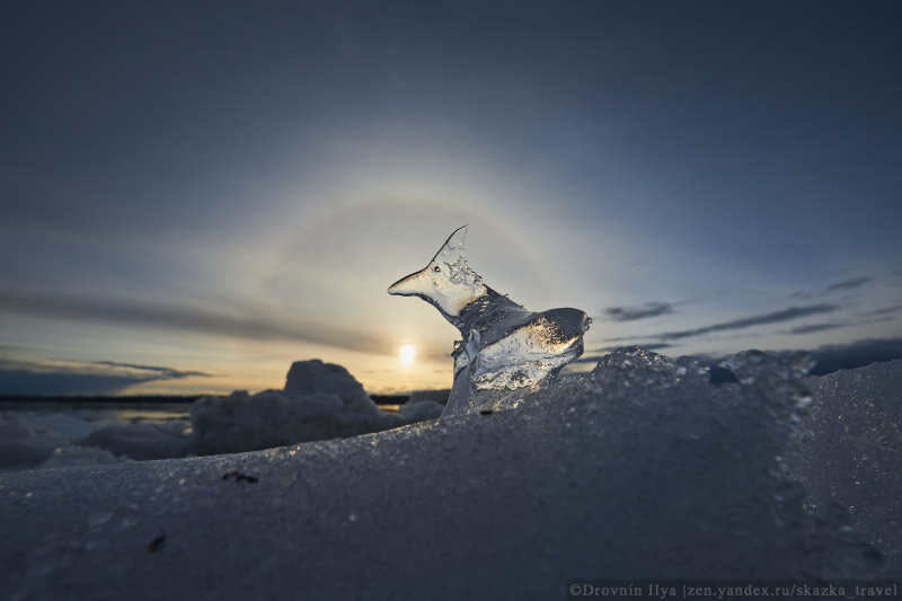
1. Camera-to-distant ice ridge at column 297, row 413 range?
A: 31.4ft B: 10.4ft C: 18.1ft
B
